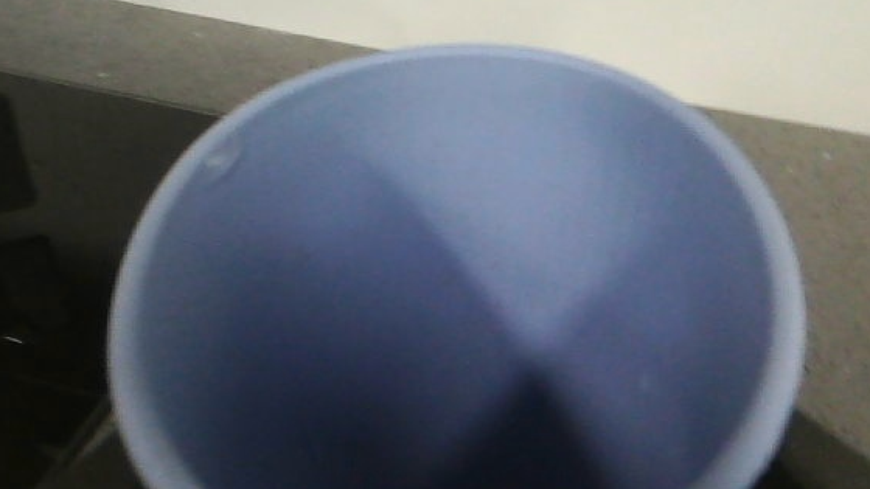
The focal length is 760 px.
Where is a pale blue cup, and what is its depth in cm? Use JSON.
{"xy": [459, 317], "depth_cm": 15.5}
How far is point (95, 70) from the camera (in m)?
0.40
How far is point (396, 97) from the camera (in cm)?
14.1
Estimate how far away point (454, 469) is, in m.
0.16
